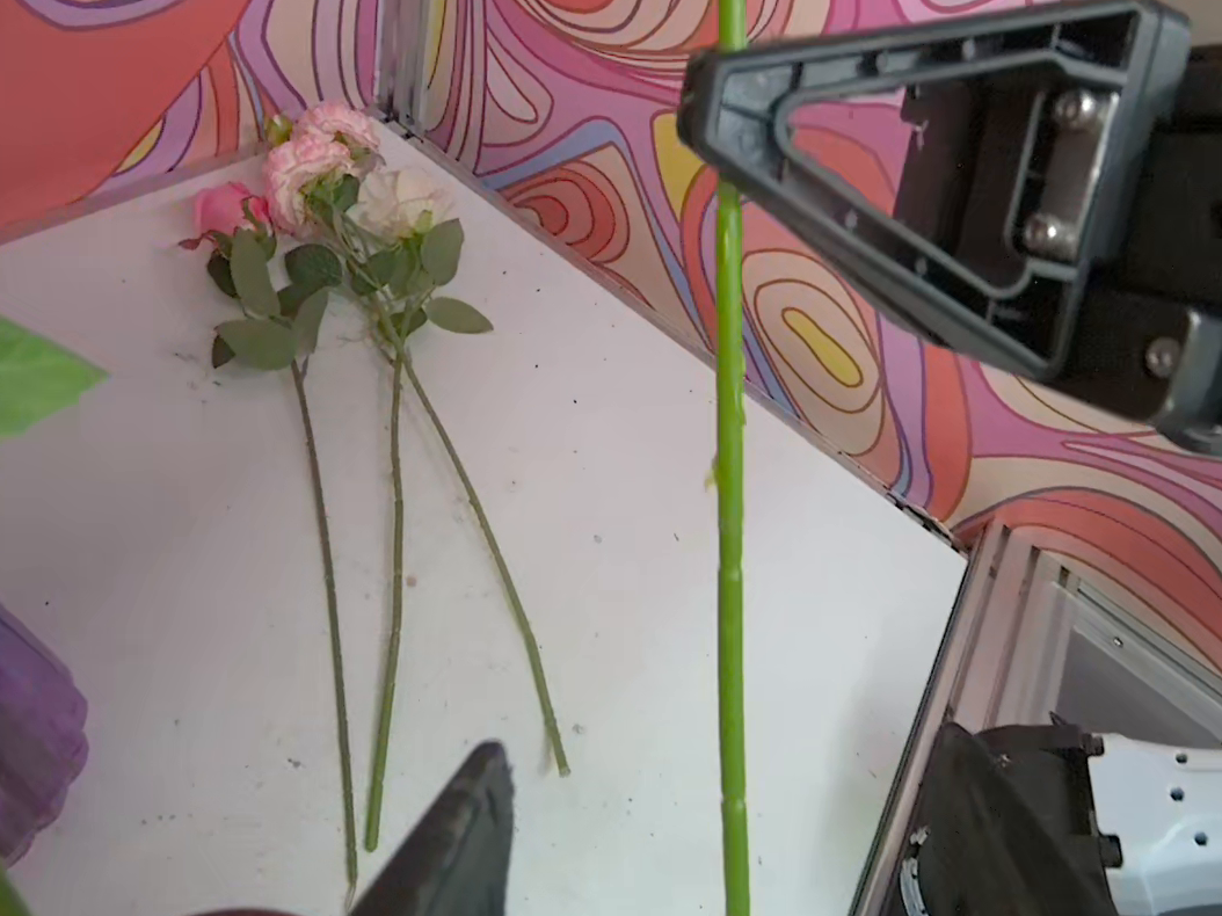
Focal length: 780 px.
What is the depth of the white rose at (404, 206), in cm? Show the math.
True size ≈ 6.9 cm
Endpoints: (361, 188), (440, 221)
Apparent size = sqrt((440 - 361)^2 + (221 - 188)^2) = 86 px
Depth = focal length * true size / apparent size = 780 * 6.9 / 86 = 62.6 cm
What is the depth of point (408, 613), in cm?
47.9
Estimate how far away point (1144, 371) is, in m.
0.135
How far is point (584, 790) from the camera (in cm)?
44.8
